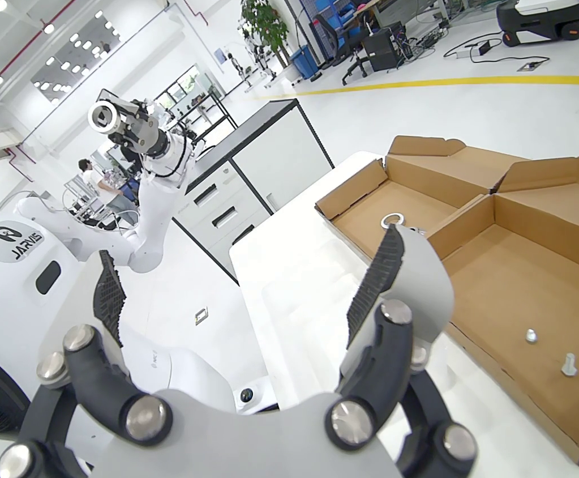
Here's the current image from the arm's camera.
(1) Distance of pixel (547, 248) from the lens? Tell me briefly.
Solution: Along the camera's viewing axis, pixel (547, 248) is 44.7 cm out.
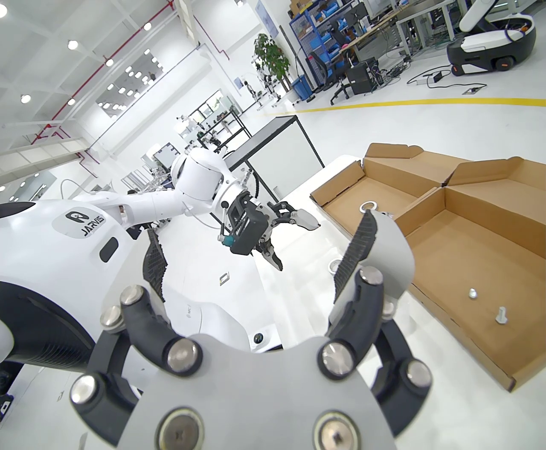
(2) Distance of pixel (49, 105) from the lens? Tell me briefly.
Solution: Along the camera's viewing axis, pixel (49, 105) is 451.6 cm out.
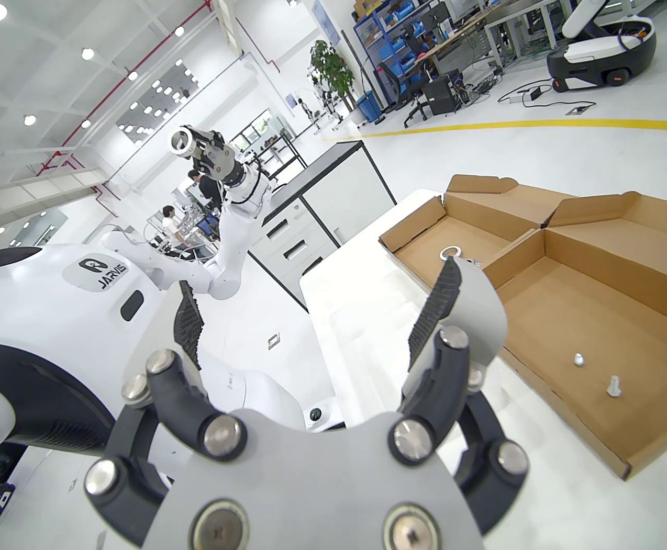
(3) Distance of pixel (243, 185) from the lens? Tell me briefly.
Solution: Along the camera's viewing axis, pixel (243, 185) is 57.4 cm out.
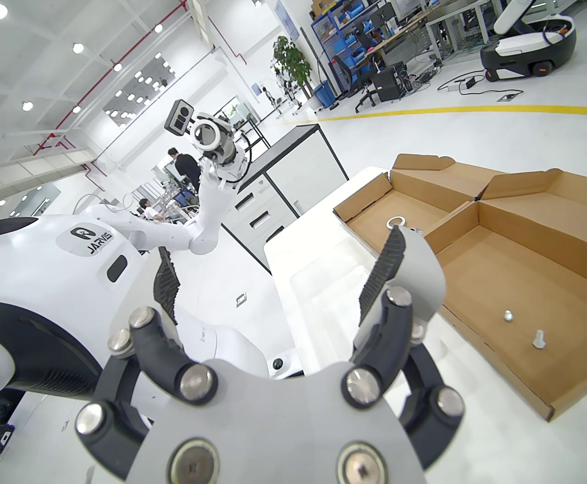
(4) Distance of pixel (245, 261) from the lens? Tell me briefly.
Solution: Along the camera's viewing axis, pixel (245, 261) is 257.7 cm out.
